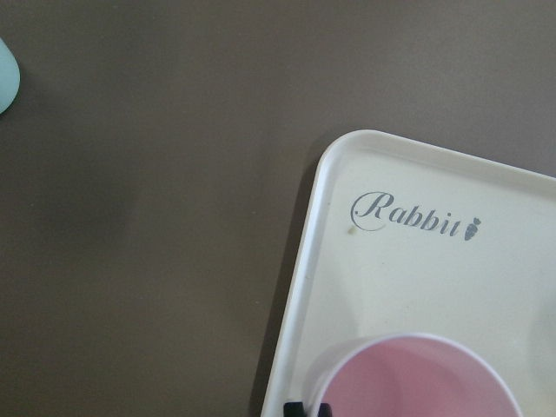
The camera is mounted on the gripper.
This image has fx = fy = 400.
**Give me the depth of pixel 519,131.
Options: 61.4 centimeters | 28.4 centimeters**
28.4 centimeters

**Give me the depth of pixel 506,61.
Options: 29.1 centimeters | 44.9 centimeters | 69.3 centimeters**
29.1 centimeters

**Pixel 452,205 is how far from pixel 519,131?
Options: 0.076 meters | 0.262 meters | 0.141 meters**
0.076 meters

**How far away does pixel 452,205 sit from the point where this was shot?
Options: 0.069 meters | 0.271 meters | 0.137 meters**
0.271 meters

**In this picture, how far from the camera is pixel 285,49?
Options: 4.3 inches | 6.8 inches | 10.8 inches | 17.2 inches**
10.8 inches

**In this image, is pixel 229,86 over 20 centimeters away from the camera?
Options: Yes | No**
Yes

